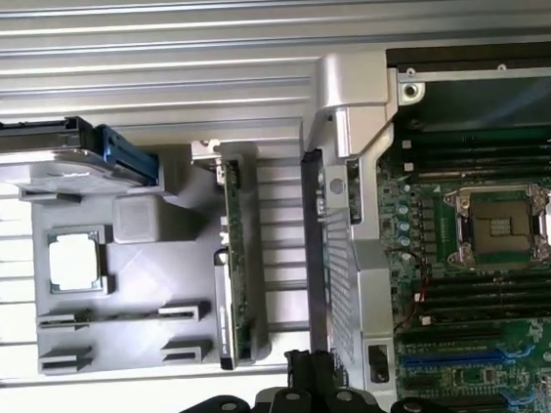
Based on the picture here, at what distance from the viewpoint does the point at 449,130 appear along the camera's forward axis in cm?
35.3

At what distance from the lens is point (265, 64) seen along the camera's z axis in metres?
0.385

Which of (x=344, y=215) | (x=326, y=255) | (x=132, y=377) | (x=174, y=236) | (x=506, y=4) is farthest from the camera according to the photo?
(x=506, y=4)

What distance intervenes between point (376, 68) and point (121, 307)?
0.303 metres

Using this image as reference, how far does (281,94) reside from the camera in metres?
0.382

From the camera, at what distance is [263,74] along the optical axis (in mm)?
384

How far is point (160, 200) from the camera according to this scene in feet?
0.758

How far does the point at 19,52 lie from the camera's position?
389 mm

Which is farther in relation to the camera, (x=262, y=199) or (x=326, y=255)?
(x=262, y=199)

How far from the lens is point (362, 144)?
20.8cm

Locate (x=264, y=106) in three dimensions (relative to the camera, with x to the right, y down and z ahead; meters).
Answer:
(-0.011, -0.098, 0.382)

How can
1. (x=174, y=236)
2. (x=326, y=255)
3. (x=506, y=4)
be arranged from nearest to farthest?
(x=174, y=236)
(x=326, y=255)
(x=506, y=4)

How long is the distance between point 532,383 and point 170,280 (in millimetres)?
347

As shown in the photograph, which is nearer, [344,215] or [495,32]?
[344,215]

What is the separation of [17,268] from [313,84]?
33.9cm

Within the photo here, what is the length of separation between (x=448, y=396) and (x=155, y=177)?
32.9cm

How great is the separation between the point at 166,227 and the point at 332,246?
4.78 inches

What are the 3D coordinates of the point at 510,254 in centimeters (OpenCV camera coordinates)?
(21.6, 4.4, 34.7)

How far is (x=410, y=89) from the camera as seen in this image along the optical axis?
0.695ft

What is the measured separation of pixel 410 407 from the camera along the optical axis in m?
0.097

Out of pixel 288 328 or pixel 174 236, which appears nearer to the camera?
pixel 174 236

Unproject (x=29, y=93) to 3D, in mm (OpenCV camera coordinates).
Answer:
(-245, -113, 385)

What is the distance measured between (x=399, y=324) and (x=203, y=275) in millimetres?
187
